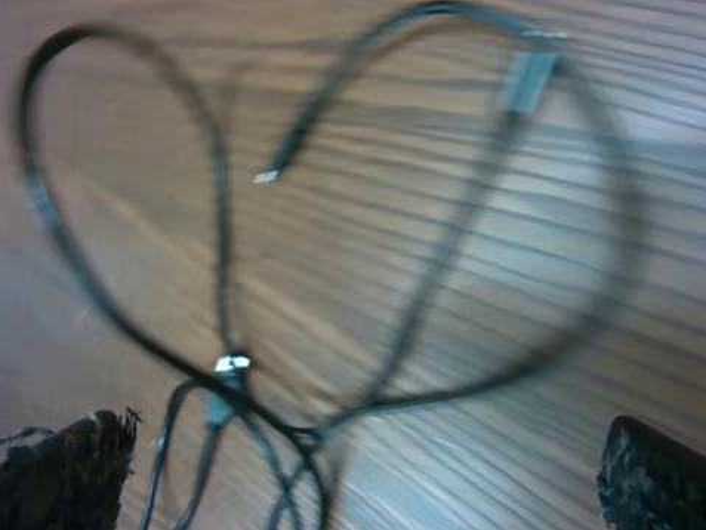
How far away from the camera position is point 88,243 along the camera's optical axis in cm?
32.1

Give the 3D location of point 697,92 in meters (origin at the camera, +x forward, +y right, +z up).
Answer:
(0.151, 0.113, 0.057)

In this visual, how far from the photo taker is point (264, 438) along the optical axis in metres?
0.258

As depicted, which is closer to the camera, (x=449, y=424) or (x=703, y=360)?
(x=703, y=360)

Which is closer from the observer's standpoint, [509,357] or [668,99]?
[668,99]

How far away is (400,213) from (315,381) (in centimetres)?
9.3

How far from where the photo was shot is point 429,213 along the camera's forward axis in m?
0.201

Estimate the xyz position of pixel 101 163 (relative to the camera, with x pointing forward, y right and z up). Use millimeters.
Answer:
(307, -158, 64)

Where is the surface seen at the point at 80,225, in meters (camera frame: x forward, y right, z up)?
(0.323, -0.179, 0.026)

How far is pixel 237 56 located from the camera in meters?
0.246

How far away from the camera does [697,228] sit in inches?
6.07

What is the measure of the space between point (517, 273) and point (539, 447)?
0.228 ft

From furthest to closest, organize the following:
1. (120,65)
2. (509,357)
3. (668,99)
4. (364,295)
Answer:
(120,65) → (364,295) → (509,357) → (668,99)

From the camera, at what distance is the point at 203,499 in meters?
0.286

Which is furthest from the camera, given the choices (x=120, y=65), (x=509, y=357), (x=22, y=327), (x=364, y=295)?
(x=22, y=327)

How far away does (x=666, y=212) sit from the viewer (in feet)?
0.519

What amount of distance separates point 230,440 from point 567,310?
7.61 inches

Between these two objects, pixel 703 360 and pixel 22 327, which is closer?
pixel 703 360

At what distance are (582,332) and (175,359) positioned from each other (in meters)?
0.223

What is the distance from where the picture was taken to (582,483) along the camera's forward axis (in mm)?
179

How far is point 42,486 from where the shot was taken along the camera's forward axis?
0.232 feet

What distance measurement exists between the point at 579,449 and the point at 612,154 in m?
0.110

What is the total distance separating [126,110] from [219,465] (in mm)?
216
